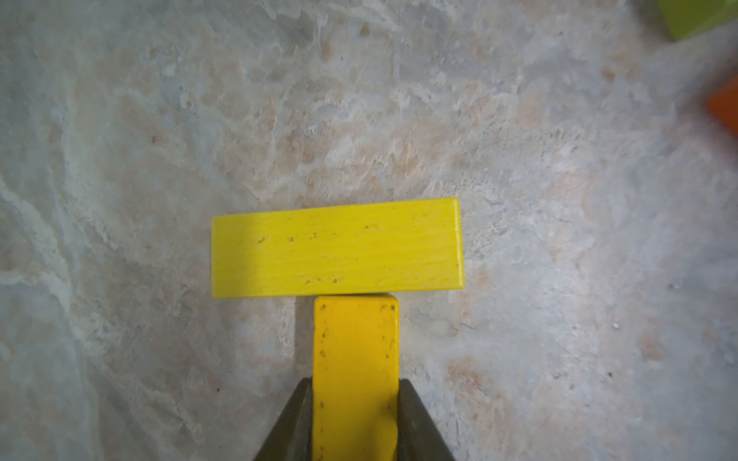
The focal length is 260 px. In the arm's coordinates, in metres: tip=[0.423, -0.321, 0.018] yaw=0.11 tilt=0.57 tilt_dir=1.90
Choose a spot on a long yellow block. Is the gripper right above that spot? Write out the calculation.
Long yellow block: pixel (337, 247)
Where the gripper would land: (358, 387)
Error right in the image ≈ -0.005 m
Error up in the image ≈ 0.047 m
Image right, in the arm's axes = (cos(yaw), sin(yaw)) = (cos(0.11), sin(0.11)) = (0.994, 0.110)
Image up, in the arm's axes = (-sin(yaw), cos(yaw)) = (-0.110, 0.994)
Move = error right × image right + error up × image up = -0.005 × (0.994, 0.110) + 0.047 × (-0.110, 0.994) = (-0.010, 0.046) m
New position = tip + move = (0.423, -0.321) + (-0.010, 0.046) = (0.413, -0.275) m
Length of the move = √((-0.010)² + 0.046²) = 0.047 m
Lined up (within 0.02 m)? 0.047 ≥ 0.02, so no
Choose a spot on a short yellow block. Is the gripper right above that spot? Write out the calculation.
Short yellow block: pixel (355, 339)
Where the gripper would land: (358, 387)
Error right in the image ≈ 0.001 m
Error up in the image ≈ 0.020 m
Image right, in the arm's axes = (cos(yaw), sin(yaw)) = (cos(0.11), sin(0.11)) = (0.994, 0.110)
Image up, in the arm's axes = (-sin(yaw), cos(yaw)) = (-0.110, 0.994)
Move = error right × image right + error up × image up = 0.001 × (0.994, 0.110) + 0.020 × (-0.110, 0.994) = (-0.001, 0.020) m
New position = tip + move = (0.423, -0.321) + (-0.001, 0.020) = (0.422, -0.301) m
Length of the move = √((-0.001)² + 0.020²) = 0.02002 m
Lined up (within 0.02 m)? 0.02002 ≥ 0.02, so no
